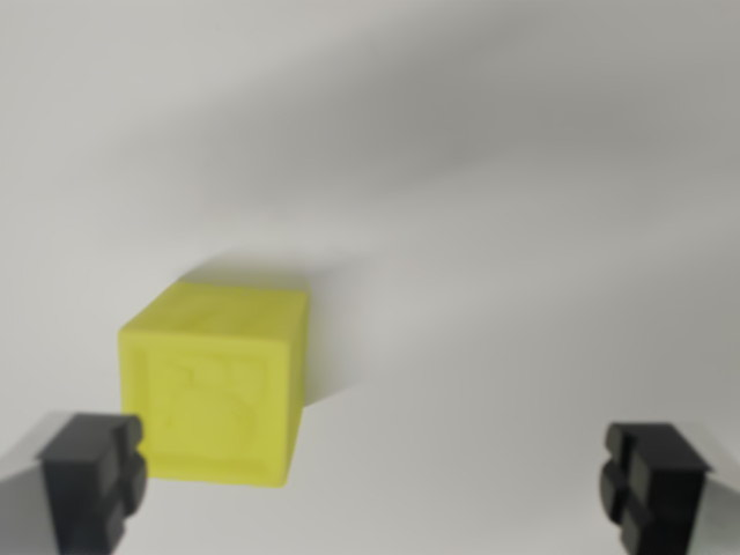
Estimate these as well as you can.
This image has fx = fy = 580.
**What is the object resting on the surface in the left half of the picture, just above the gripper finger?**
It is a yellow cube with a raised rim around its front face.

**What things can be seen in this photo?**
A yellow cube on a plain pale grey surface, with two dark gripper fingers at the bottom corners.

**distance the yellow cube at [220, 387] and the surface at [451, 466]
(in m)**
0.112

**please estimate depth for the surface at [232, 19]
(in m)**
0.206

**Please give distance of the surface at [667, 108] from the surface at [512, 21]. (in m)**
0.064

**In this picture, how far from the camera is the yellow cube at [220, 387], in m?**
0.192

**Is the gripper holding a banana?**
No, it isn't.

